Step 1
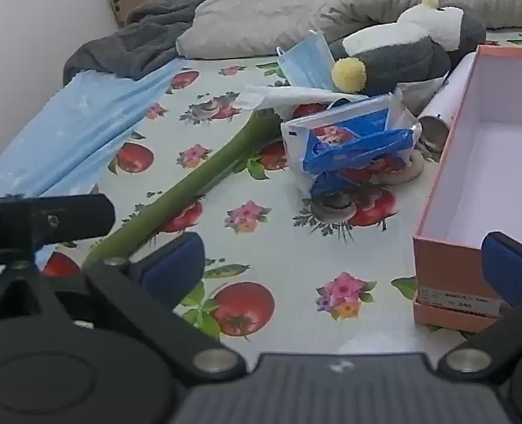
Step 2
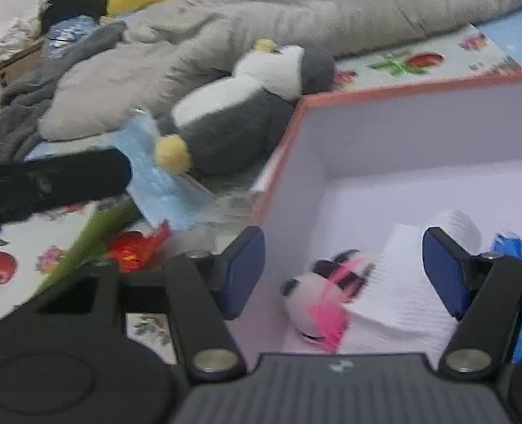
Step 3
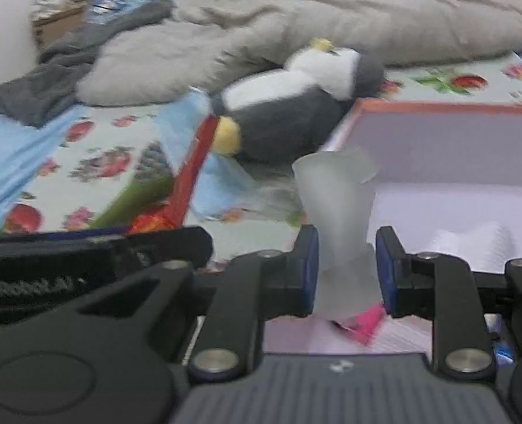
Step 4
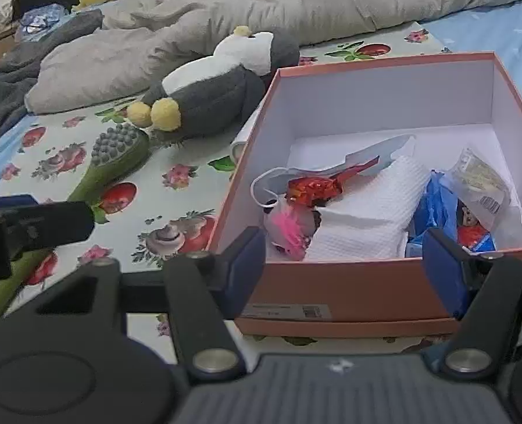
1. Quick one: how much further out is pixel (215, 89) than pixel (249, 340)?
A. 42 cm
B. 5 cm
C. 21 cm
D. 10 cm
C.
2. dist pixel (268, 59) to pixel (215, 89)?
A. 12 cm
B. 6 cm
A.
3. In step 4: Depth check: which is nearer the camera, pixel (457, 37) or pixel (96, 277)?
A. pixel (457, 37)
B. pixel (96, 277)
B.
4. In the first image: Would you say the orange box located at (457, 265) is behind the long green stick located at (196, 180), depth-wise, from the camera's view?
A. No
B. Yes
A.
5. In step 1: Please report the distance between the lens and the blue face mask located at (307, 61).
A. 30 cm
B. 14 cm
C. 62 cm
C.
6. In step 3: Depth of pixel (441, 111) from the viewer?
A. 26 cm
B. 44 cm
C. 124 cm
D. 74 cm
B.
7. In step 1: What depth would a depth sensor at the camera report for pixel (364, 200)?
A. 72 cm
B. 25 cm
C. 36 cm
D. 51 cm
D.
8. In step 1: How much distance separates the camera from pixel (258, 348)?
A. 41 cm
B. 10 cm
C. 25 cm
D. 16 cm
A.
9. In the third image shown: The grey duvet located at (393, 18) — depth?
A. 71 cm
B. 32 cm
A.
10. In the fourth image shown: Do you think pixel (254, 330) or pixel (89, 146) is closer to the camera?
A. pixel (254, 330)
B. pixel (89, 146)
A.
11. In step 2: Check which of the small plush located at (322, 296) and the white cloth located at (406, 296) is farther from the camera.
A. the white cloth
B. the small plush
B.
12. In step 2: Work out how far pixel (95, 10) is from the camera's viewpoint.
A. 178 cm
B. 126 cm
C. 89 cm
A.
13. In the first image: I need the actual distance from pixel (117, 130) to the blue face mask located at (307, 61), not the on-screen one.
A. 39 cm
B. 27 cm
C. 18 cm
A.
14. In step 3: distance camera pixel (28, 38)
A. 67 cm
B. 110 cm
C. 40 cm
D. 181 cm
D.
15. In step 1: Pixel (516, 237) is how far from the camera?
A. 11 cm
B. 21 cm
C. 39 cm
C.
